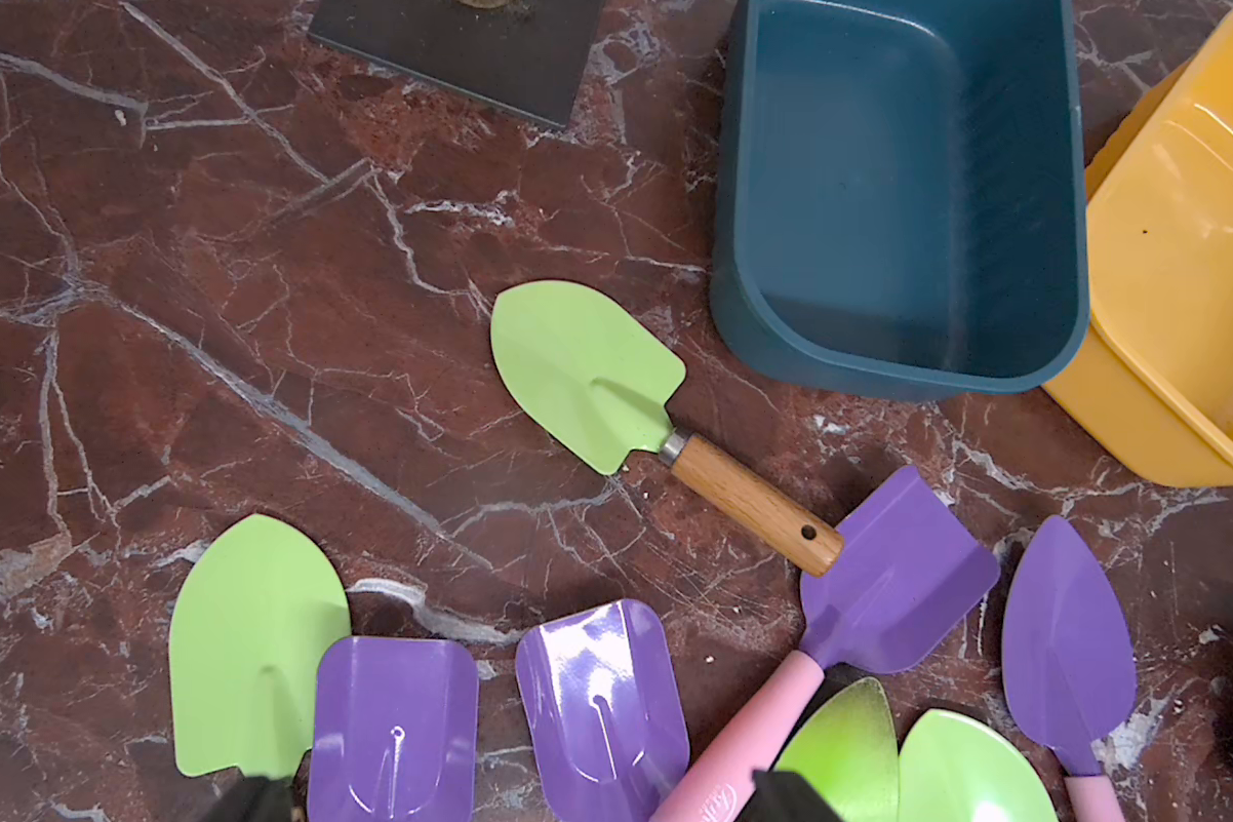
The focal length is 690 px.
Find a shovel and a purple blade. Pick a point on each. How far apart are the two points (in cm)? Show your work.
Shovel: at (393, 690), depth ≈ 28.7 cm
Purple blade: at (598, 686), depth ≈ 29.6 cm
Offset across the image ≈ 8.6 cm
Depth offset = 29.6 - 28.7 = 0.9 cm
Distance = √(offset across the image² + depth offset²) = √(8.6² + 0.9²) = 8.6 cm
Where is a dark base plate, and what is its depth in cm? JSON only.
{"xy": [510, 56], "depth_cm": 37.6}
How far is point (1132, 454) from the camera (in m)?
0.354
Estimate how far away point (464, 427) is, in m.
0.334
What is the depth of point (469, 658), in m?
0.289
